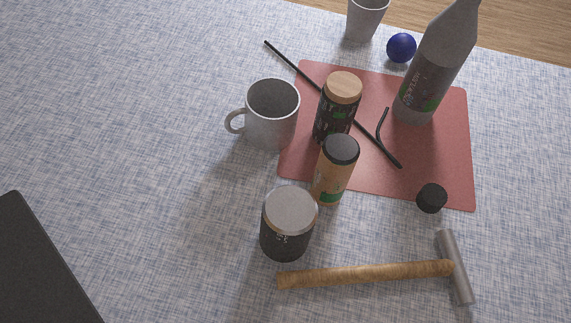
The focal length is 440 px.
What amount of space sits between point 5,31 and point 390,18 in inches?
70.66

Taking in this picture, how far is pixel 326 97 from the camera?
0.66 metres

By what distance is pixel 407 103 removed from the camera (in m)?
0.77

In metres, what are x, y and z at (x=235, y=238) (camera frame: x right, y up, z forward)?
(-0.075, -0.116, 0.656)

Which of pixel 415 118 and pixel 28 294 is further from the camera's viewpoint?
pixel 415 118

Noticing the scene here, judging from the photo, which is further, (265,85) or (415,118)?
(415,118)

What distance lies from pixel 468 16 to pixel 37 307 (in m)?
0.70

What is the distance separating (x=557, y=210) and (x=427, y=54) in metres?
0.34

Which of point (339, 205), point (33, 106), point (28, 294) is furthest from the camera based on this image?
point (33, 106)

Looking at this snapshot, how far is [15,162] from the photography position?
2.270ft

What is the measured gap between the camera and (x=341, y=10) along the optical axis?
7.236ft

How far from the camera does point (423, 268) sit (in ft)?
2.06

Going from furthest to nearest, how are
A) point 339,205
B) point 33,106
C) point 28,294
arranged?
point 33,106
point 339,205
point 28,294

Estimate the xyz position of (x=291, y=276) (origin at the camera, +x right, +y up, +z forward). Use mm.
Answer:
(9, -159, 607)

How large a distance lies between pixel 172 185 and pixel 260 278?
206 mm

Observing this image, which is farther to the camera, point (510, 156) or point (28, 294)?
point (510, 156)

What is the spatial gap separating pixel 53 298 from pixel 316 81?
559 mm

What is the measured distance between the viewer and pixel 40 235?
0.62 m

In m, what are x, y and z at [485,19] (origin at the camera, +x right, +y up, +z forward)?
(1.034, 0.738, 2.268)

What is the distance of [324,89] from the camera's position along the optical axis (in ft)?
2.17

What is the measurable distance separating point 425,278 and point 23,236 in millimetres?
582

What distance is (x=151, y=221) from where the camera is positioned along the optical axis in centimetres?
65.9

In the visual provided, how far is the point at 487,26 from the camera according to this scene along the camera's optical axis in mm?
2237
